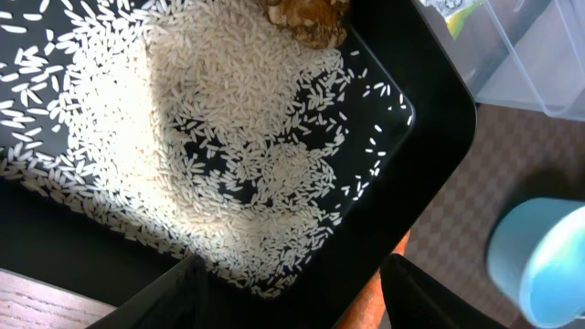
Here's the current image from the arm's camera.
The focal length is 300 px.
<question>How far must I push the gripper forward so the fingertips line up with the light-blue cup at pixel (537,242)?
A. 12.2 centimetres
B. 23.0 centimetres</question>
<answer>A. 12.2 centimetres</answer>
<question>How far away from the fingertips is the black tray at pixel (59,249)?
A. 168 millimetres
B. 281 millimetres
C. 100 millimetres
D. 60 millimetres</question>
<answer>C. 100 millimetres</answer>
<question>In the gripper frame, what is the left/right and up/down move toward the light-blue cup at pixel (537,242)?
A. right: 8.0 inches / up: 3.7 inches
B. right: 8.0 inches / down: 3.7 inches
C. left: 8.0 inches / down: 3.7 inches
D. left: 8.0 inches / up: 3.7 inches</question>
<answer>B. right: 8.0 inches / down: 3.7 inches</answer>
